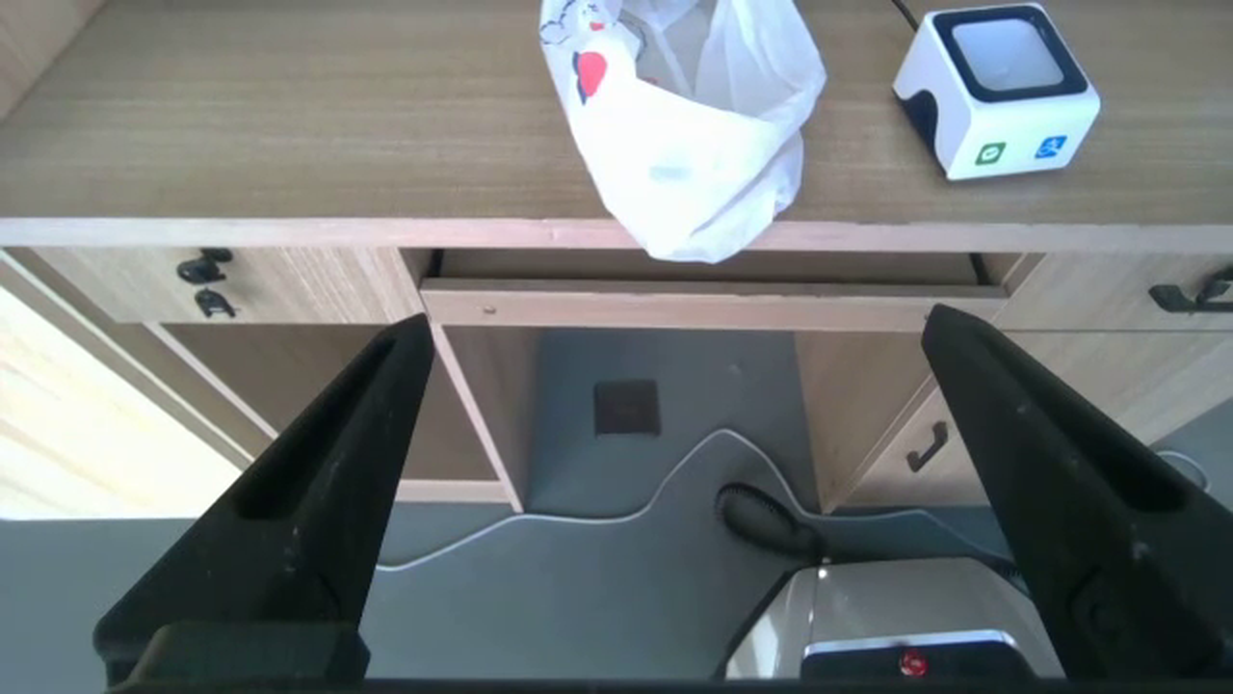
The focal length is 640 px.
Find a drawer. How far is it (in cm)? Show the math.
Position in the image: (289, 286)
Edges: (76, 285), (415, 285)
Size in the image = 415 - 76 = 339 px
Real size ≈ 28.7 cm
Distance from the camera = focal length · real size / size in the image = 640 · 28.7 / 339 = 54.2 cm
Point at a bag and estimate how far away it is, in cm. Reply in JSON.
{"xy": [686, 76], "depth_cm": 52.0}
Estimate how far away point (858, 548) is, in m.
1.011
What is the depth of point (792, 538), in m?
1.013
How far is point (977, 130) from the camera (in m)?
0.421
